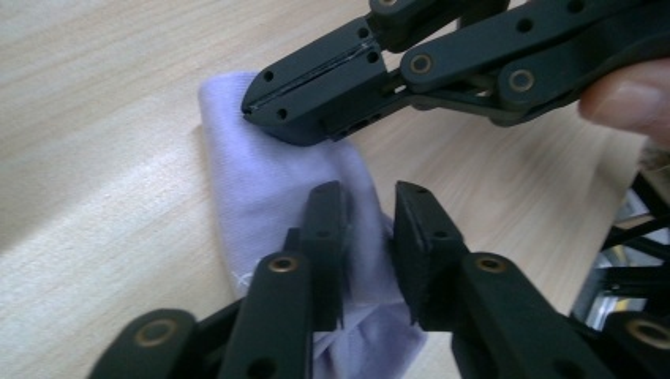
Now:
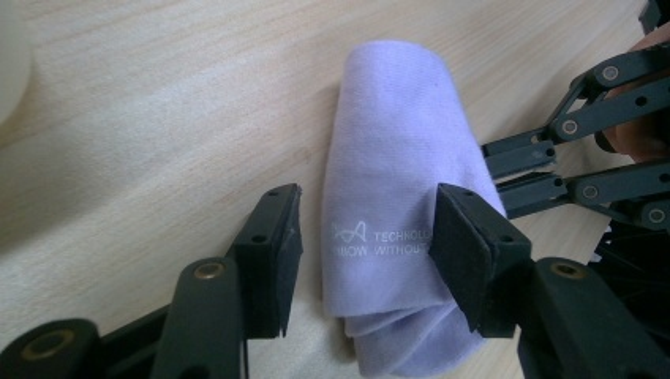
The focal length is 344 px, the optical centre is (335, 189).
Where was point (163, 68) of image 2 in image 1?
[75, 114]
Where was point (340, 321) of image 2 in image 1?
hidden
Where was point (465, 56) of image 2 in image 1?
hidden
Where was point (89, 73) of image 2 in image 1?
out of view
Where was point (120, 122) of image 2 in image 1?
[30, 168]
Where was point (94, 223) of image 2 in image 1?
out of view
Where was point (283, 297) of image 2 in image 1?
on the gripper
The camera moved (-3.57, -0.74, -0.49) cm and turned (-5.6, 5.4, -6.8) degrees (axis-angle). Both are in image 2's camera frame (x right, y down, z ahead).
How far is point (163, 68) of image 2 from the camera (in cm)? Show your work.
Match in image 1: (75, 114)
Lens distortion: small
Corrected for the turn = (75, 114) rotated by (5.6, -5.4, 6.8) degrees = (25, 34)
Parallax in x = 25 − 163 = -138 px
Pixels from centre = 25 − 335 = -310 px
Depth = (focal length × move right − pixels from centre × move ahead) / parallax = (344 × (-3.57) − (-310) × (-0.49)) / (-138) = (-1228.08 − 151.9) / (-138) = -1379.98 / (-138) = 10.0 cm
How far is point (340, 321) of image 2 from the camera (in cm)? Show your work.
Match in image 1: hidden, so can't triangulate
Depth by eye ≈ 12.1 cm
